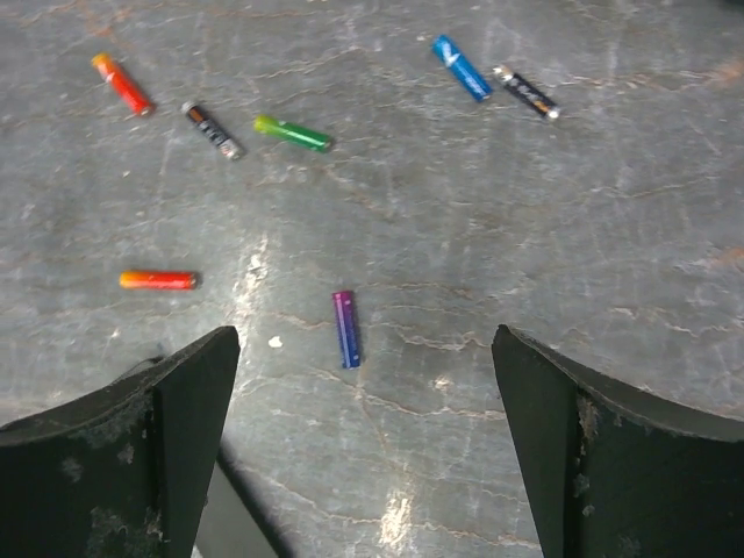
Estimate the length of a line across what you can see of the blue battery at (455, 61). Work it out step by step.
Physical span ≈ 4.2 cm
Edge pixels: (437, 40), (487, 97)
Apparent span = √((487 − 437)² + (97 − 40)²) = 76 px
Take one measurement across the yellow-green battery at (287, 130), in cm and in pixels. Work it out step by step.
Physical span ≈ 4.6 cm
Edge pixels: (255, 120), (332, 146)
Apparent span = √((332 − 255)² + (146 − 120)²) = 81 px
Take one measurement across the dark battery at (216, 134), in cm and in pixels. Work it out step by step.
Physical span ≈ 4.4 cm
Edge pixels: (184, 103), (239, 157)
Apparent span = √((239 − 184)² + (157 − 103)²) = 77 px
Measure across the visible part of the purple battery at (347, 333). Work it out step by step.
Physical span ≈ 4.2 cm
Edge pixels: (342, 292), (351, 367)
Apparent span = √((351 − 342)² + (367 − 292)²) = 76 px
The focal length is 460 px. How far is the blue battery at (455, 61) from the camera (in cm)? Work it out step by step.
Distance = focal length × physical span ÷ apparent span = 460 × 4.2 ÷ 76 = 25.4 cm
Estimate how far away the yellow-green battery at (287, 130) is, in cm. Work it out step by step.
Distance = focal length × physical span ÷ apparent span = 460 × 4.6 ÷ 81 = 26.1 cm
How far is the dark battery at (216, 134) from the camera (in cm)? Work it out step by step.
Distance = focal length × physical span ÷ apparent span = 460 × 4.4 ÷ 77 = 26.3 cm
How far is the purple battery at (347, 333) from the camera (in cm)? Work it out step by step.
Distance = focal length × physical span ÷ apparent span = 460 × 4.2 ÷ 76 = 25.4 cm
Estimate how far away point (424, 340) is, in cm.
25.7
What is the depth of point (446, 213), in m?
0.26
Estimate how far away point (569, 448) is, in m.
0.10
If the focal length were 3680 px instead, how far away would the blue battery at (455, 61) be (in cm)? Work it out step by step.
Distance = focal length × physical span ÷ apparent span = 3680 × 4.2 ÷ 76 = 203.4 cm
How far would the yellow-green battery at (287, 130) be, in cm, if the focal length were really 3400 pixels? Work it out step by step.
Distance = focal length × physical span ÷ apparent span = 3400 × 4.6 ÷ 81 = 193.1 cm
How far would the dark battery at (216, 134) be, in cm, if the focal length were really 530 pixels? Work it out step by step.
Distance = focal length × physical span ÷ apparent span = 530 × 4.4 ÷ 77 = 30.3 cm
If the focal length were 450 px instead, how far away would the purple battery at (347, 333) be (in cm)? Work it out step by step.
Distance = focal length × physical span ÷ apparent span = 450 × 4.2 ÷ 76 = 24.9 cm
